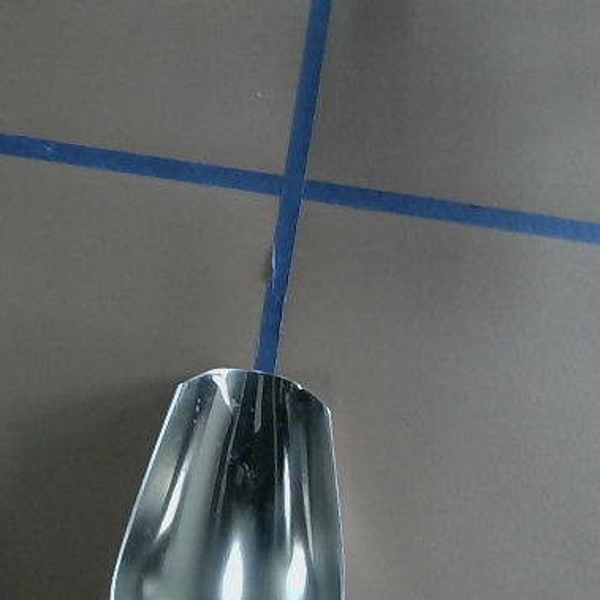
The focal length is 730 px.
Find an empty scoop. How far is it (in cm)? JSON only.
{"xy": [228, 554], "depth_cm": 31.9}
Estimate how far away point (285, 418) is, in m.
0.336
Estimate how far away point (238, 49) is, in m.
0.352
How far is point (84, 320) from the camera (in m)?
0.350
